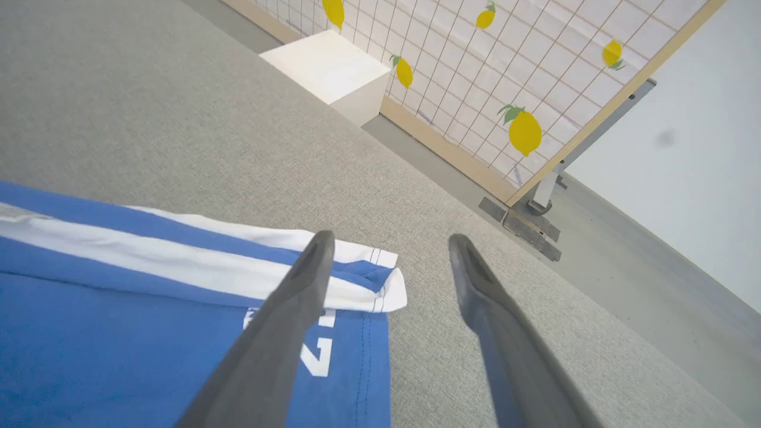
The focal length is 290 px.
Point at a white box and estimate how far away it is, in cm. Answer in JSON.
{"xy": [326, 65], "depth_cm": 72.4}
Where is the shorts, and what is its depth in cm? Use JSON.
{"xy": [119, 308], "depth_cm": 15.0}
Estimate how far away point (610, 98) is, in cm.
53.7
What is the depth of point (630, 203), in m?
0.750
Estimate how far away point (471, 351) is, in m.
0.212
